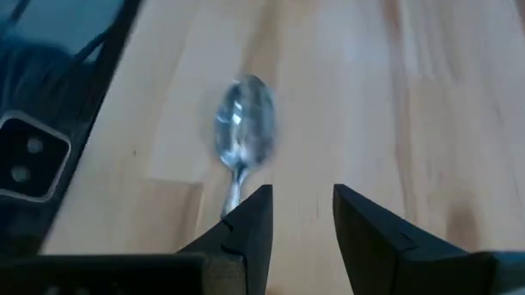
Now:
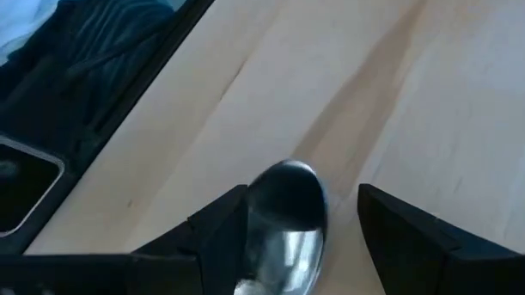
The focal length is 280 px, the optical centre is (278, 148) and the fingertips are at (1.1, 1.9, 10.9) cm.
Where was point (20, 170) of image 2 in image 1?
[44, 145]
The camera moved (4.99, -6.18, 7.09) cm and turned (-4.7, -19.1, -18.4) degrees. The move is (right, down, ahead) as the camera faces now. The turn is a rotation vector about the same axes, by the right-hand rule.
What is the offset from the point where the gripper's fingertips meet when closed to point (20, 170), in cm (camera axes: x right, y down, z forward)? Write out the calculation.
Match in image 1: (44, 145)
Lens distortion: small
Without the rotation = (44, 145) rotated by (4.7, 19.1, 18.4) degrees = (182, 76)
Parallax in x = 182 − 20 = 162 px
Pixels from centre = 182 − 278 = -96 px
Depth = (focal length × move right − pixels from centre × move ahead) / parallax = (280 × 4.99 − (-96) × 7.09) / 162 = (1397.2 − (-680.64)) / 162 = 2077.84 / 162 = 12.8 cm
Right of the camera ≈ -12.0 cm
Down from the camera ≈ 1.0 cm
From the fingertips = (right, down, depth) − fingertips = (-12.0, 1.0, 12.8) − (1.1, 1.9, 10.9) = (-13.1, -0.9, 1.9) cm
Between the fingers? no
